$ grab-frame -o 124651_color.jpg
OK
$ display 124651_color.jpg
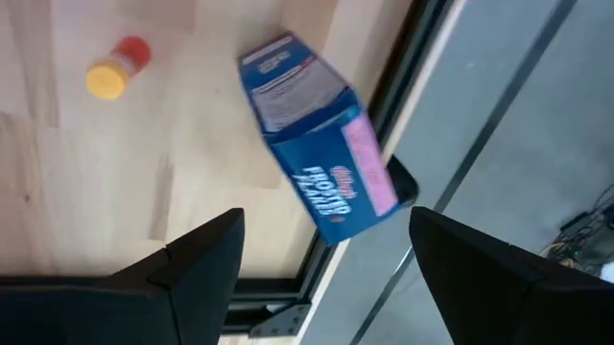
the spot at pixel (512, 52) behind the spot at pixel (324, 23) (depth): 0.980 meters
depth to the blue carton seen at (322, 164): 0.120 meters
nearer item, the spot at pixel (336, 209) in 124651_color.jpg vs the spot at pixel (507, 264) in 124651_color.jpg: the spot at pixel (507, 264) in 124651_color.jpg
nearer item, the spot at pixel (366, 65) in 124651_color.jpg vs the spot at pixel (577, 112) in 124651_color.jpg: the spot at pixel (366, 65) in 124651_color.jpg
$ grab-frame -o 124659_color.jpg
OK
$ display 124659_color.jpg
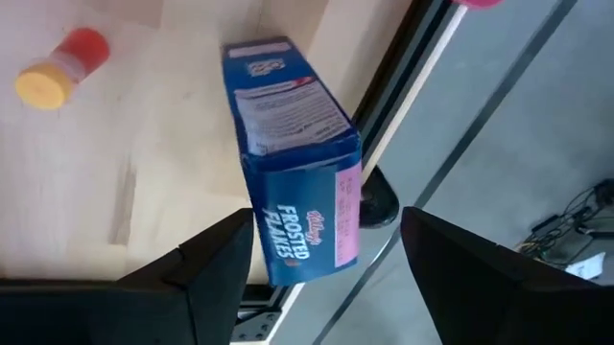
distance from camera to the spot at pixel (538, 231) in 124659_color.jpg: 2.107 meters
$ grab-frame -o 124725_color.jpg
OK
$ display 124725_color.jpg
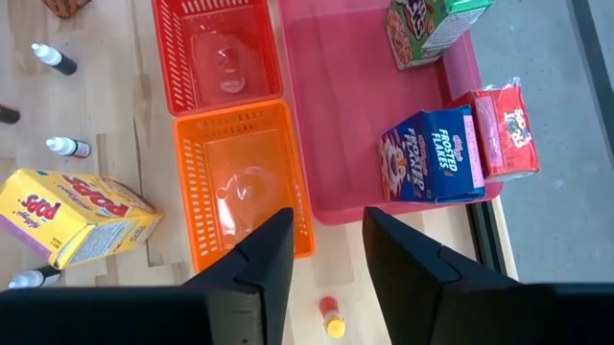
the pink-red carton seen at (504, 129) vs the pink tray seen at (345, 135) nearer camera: the pink-red carton
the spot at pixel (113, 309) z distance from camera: 0.033 meters
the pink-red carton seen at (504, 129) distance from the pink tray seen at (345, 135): 0.164 meters
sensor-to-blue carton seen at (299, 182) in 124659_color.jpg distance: 0.100 meters
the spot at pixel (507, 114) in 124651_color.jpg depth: 1.362 meters
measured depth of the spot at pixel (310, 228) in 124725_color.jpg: 0.294 meters
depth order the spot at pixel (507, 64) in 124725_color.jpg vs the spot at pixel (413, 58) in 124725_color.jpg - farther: the spot at pixel (507, 64) in 124725_color.jpg
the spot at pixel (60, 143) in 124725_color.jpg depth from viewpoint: 0.308 meters
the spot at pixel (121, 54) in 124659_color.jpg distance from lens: 0.177 meters
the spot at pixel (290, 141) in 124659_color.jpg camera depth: 0.104 meters
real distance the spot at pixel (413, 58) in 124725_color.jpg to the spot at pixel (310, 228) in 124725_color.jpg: 0.208 meters
